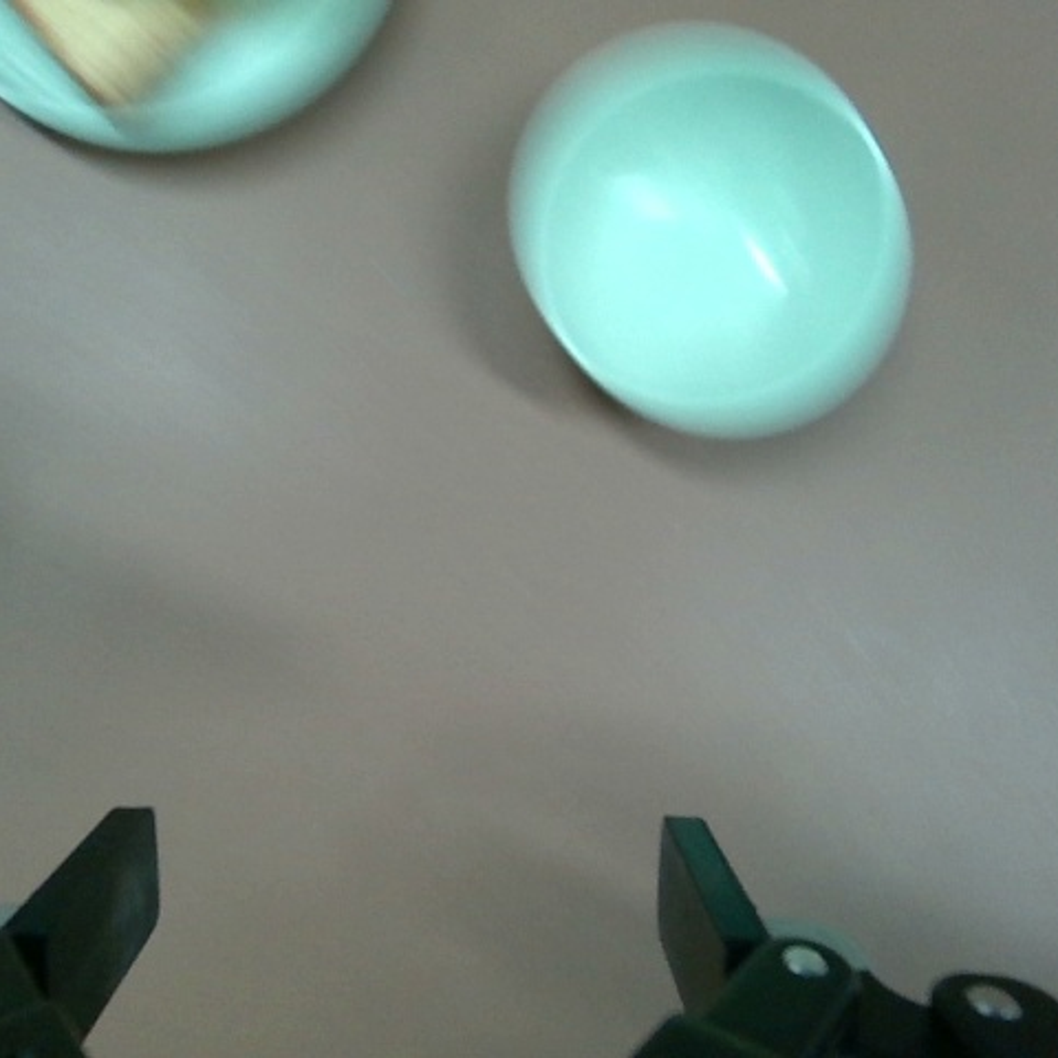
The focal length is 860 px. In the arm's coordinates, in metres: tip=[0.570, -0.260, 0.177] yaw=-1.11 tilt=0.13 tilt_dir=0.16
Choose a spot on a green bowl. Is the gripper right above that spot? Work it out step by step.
Green bowl: at (713, 236)
Spot straight below the gripper: (422, 709)
Offset right in the image ~ 0.119 m
Offset up in the image ~ 0.186 m
Image right, in the arm's axes = (cos(yaw), sin(yaw)) = (cos(-1.11), sin(-1.11)) = (0.445, -0.896)
Image up, in the arm's axes = (-sin(yaw), cos(yaw)) = (0.896, 0.445)
Move = offset right * image right + offset up * image up = 0.119 * (0.445, -0.896) + 0.186 * (0.896, 0.445) = (0.220, -0.024) m
Target = tip + move = (0.570, -0.260) + (0.220, -0.024) = (0.790, -0.284) m
Length of the move = sqrt(0.220**2 + (-0.024)**2) = 0.221 m
Lined up (within 0.02 m)? 0.221 >= 0.02, so no
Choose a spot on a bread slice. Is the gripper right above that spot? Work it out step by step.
Bread slice: at (120, 45)
Spot straight below the gripper: (422, 709)
Offset right in the image ~ -0.110 m
Offset up in the image ~ 0.260 m
Image right, in the arm's axes = (cos(yaw), sin(yaw)) = (cos(-1.11), sin(-1.11)) = (0.445, -0.896)
Image up, in the arm's axes = (-sin(yaw), cos(yaw)) = (0.896, 0.445)
Move = offset right * image right + offset up * image up = -0.110 * (0.445, -0.896) + 0.260 * (0.896, 0.445) = (0.184, 0.214) m
Target = tip + move = (0.570, -0.260) + (0.184, 0.214) = (0.754, -0.046) m
Length of the move = sqrt(0.184**2 + 0.214**2) = 0.282 m
Lined up (within 0.02 m)? 0.282 >= 0.02, so no
